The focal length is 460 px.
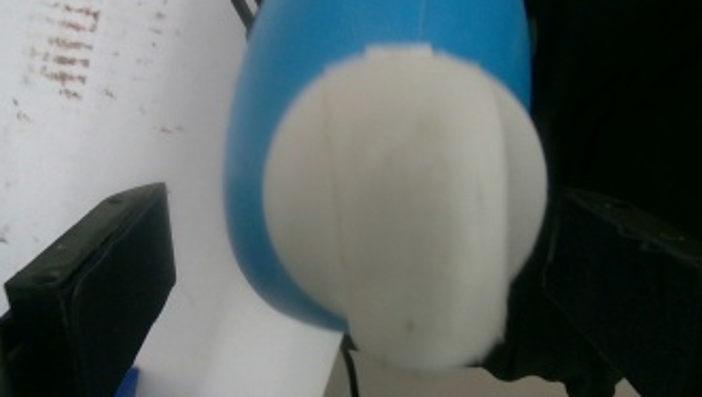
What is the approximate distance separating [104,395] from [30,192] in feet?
0.94

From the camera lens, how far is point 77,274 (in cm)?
7.5

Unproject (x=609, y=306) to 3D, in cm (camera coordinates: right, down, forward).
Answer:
(5.3, 2.2, 10.1)

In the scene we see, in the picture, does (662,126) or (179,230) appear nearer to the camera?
(179,230)

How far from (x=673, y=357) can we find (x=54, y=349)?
0.347 feet

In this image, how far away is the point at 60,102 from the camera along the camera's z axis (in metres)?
0.30

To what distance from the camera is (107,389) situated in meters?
0.09

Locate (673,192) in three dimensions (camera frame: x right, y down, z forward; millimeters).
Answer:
(254, -6, 385)

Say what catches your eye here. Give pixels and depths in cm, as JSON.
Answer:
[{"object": "cap", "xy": [404, 219], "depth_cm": 4.9}]

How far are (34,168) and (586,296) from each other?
0.34 metres

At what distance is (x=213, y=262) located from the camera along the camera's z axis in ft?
1.09

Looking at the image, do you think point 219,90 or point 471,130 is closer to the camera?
point 471,130

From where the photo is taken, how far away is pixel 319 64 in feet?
0.20

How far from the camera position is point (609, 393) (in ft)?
1.56

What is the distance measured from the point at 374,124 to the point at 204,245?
0.997 feet

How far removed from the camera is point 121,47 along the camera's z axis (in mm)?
294

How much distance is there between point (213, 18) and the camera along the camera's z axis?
0.30 metres

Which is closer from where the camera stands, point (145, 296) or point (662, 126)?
point (145, 296)
